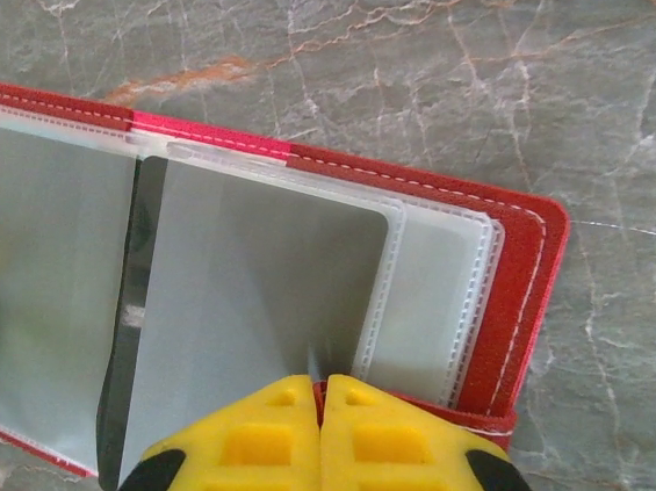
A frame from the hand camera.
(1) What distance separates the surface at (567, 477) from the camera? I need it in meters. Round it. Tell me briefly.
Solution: About 0.09 m.
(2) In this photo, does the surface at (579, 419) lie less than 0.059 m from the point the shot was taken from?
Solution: no
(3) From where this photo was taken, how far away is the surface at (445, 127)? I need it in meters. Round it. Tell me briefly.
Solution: 0.09 m from the camera.
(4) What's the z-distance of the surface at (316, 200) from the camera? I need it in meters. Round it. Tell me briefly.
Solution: The depth is 0.09 m.
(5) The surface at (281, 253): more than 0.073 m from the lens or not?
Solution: yes
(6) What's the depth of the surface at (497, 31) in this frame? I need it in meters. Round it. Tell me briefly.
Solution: The camera is 0.09 m from the surface at (497, 31).
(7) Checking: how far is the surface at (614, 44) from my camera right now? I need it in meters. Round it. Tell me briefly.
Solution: I'd estimate 0.08 m.
